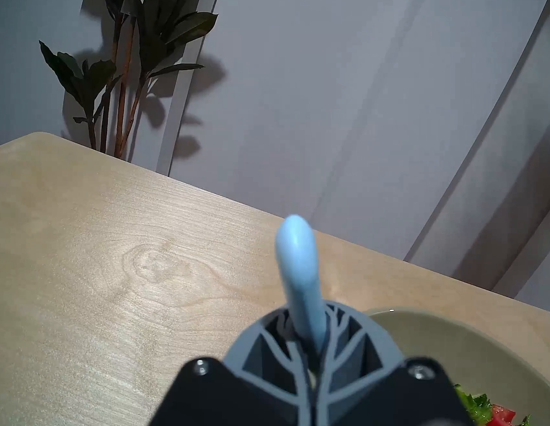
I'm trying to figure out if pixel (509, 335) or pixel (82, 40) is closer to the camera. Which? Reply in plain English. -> That's pixel (509, 335).
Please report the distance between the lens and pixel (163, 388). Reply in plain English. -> It's roughly 21.0 cm from the lens.
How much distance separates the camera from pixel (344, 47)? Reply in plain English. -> Looks like 132.3 cm.
